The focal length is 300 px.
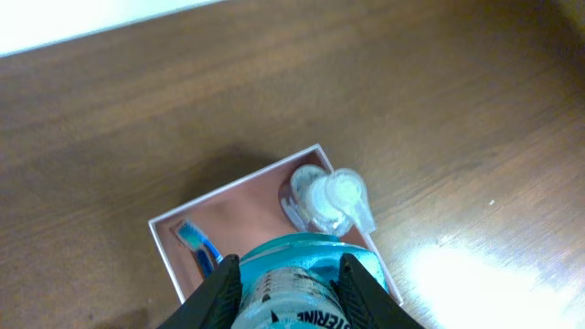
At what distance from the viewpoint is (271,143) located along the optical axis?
16.60 inches

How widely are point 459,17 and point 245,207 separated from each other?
21.16 inches

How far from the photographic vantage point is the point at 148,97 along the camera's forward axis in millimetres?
405

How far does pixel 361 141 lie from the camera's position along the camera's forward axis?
451 millimetres

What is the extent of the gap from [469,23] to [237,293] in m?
0.671

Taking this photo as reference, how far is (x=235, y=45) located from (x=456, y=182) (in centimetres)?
40.5

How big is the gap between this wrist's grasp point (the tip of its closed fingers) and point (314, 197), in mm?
187

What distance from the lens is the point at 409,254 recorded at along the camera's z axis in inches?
16.50

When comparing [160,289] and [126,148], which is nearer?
[160,289]

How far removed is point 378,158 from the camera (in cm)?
44.9

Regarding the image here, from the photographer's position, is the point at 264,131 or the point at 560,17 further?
the point at 560,17

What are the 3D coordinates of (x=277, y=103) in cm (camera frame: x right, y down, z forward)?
(-2.3, -9.1, 44.0)

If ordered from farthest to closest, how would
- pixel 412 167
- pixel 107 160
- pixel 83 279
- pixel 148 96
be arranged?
pixel 412 167
pixel 148 96
pixel 107 160
pixel 83 279

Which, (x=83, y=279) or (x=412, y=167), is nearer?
(x=83, y=279)

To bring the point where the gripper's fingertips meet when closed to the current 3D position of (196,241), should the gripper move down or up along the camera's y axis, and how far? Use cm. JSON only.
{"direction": "down", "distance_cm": 5.9}

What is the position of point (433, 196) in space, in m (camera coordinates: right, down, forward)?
(0.214, 0.049, 0.450)

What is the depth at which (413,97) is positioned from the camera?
1.613ft

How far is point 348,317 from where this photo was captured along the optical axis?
0.270 feet

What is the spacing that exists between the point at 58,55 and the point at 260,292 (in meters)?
0.475

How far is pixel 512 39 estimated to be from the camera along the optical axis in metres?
0.575

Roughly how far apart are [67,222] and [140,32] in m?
0.276

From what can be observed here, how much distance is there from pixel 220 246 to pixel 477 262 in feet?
1.223

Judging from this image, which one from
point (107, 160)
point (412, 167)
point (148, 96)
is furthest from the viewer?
point (412, 167)

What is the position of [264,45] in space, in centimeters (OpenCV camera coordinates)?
(-4.5, -18.7, 46.2)

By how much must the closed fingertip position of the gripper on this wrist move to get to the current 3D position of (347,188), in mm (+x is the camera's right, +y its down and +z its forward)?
(46, -14, 150)

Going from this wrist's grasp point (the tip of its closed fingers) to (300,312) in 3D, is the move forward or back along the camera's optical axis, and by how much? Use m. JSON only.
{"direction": "back", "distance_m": 0.022}

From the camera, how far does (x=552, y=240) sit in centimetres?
47.3
